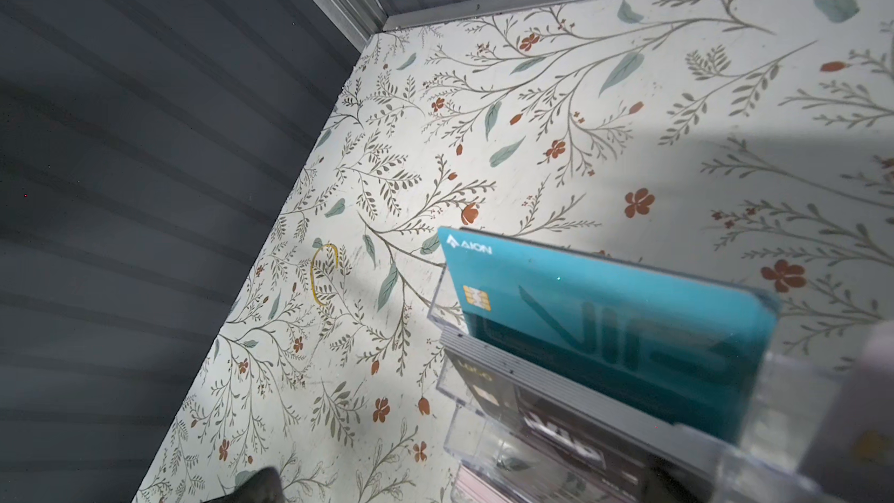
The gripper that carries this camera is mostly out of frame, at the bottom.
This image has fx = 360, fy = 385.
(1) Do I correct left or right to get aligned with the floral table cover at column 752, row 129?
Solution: Easy: right.
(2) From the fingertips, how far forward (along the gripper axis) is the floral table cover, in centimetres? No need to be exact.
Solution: Roughly 14 centimetres ahead of the tips.
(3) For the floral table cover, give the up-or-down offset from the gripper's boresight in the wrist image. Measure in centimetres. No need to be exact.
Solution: Move 7 centimetres up.
